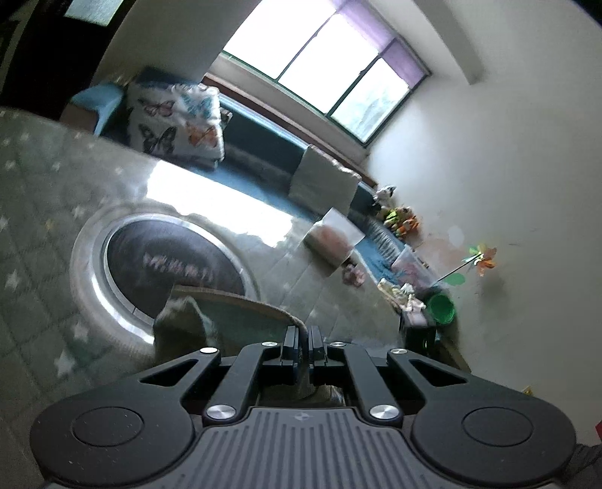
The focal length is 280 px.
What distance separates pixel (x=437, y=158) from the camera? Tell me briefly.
The distance between the lens and pixel (x=437, y=158) is 7.5 ft.
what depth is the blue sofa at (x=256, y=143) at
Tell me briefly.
Measured from the camera, the blue sofa at (x=256, y=143) is 6.1 ft away.
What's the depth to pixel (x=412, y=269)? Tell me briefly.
Seen from the camera, pixel (x=412, y=269) lies at a depth of 6.6 ft.
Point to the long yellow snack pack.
I don't see the long yellow snack pack anywhere in the frame.
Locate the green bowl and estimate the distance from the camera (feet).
(x=442, y=308), 6.3 ft
